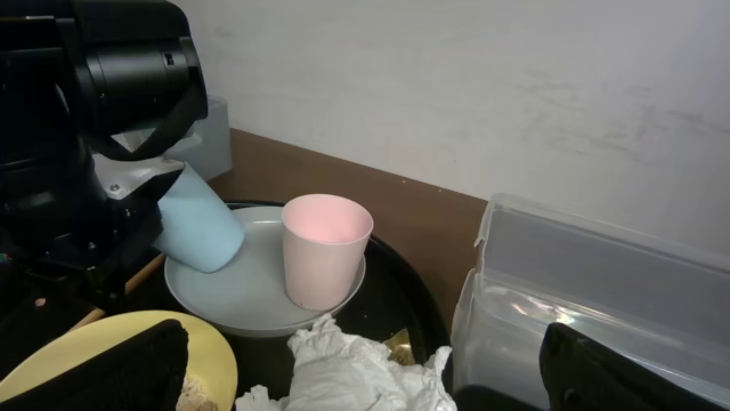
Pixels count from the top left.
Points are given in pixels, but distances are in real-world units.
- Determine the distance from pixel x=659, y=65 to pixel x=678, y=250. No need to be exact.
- 27cm
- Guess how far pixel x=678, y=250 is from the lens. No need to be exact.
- 33cm
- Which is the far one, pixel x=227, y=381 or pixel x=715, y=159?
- Pixel x=715, y=159
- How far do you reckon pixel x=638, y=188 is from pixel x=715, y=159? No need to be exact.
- 9cm
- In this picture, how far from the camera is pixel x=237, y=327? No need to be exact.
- 31cm
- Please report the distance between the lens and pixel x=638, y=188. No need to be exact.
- 52cm
